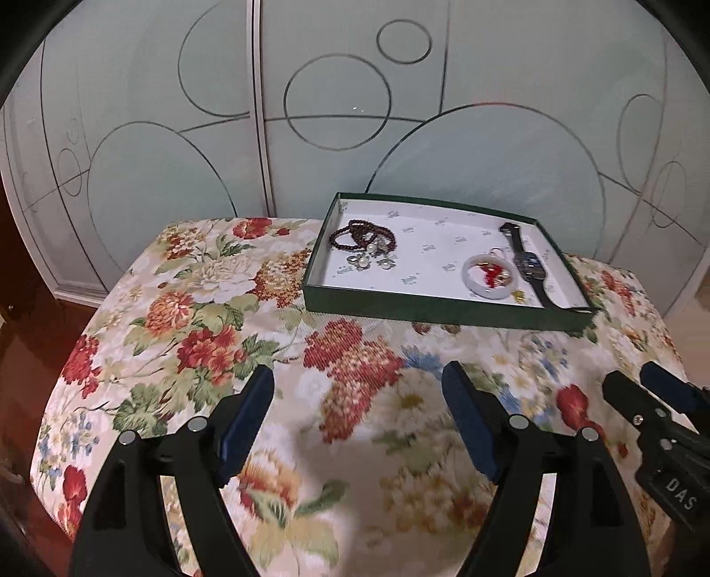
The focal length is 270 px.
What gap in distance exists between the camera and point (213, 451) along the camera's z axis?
64 mm

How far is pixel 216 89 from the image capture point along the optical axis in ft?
0.889

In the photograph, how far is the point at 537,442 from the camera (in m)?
0.060

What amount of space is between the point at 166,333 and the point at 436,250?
330 millimetres

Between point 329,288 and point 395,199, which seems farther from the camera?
point 395,199

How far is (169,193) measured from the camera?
15.62 inches

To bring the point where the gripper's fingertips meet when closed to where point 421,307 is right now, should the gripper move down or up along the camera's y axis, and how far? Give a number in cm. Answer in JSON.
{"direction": "up", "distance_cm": 2.6}

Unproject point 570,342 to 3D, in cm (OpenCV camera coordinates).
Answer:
(23.8, 5.0, 23.4)

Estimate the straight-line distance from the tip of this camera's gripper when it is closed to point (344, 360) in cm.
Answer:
9.3

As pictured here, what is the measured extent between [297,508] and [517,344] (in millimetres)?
238

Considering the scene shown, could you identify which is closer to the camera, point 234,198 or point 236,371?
point 236,371

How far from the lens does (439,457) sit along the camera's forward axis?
16.3 centimetres

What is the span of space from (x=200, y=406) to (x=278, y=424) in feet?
0.225

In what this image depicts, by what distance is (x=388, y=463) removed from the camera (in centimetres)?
16.2

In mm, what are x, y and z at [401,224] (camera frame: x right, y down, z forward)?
(62, -104, 375)

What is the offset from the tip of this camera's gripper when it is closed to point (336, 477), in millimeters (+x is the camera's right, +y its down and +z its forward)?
(-15, 85, 22)

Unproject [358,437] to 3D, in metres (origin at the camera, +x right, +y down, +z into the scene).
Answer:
(0.000, 0.099, 0.175)

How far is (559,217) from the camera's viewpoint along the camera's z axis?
36.6 centimetres

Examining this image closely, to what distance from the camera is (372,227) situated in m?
0.340

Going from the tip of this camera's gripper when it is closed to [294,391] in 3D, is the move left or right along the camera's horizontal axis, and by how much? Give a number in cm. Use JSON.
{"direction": "left", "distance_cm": 4.9}

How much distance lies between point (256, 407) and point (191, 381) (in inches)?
5.97

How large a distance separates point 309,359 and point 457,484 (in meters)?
0.153

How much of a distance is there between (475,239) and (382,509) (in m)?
0.350

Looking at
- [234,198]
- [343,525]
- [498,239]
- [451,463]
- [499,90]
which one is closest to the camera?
[343,525]

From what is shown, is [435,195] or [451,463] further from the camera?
[435,195]

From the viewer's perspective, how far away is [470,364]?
0.219 m

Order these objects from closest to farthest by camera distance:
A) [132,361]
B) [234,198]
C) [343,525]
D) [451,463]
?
1. [343,525]
2. [451,463]
3. [132,361]
4. [234,198]
